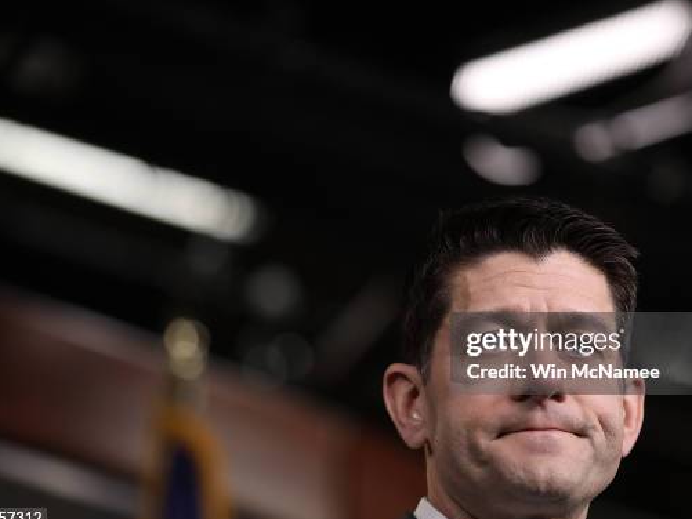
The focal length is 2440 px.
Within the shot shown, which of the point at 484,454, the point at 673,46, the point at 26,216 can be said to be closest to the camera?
the point at 484,454

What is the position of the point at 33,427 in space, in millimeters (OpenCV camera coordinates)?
(-723, 388, 5661)

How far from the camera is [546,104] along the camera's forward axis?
17.8 ft

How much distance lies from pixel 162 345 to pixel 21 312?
516 mm

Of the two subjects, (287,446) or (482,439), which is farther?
(287,446)

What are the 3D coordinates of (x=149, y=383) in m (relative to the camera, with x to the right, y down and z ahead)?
(-0.48, 0.30, 6.01)

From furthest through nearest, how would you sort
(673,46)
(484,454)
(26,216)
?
1. (26,216)
2. (673,46)
3. (484,454)

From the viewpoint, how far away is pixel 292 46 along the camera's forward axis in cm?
485

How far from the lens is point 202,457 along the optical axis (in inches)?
203

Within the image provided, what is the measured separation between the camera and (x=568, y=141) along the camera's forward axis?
533 centimetres

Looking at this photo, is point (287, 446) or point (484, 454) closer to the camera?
point (484, 454)

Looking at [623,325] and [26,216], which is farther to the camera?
[26,216]

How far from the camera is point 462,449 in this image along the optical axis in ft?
5.17

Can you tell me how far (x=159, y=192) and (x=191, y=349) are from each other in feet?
1.30

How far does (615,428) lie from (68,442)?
4197mm

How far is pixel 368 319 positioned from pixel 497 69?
1.39 metres

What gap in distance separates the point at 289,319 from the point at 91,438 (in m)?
0.90

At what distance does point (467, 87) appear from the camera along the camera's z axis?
526 cm

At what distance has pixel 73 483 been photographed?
5581 millimetres

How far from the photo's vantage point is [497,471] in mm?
1526

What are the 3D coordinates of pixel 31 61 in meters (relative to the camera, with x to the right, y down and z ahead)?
(-0.62, -0.39, 4.79)

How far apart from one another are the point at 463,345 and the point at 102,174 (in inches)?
152

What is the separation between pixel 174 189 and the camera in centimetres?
559
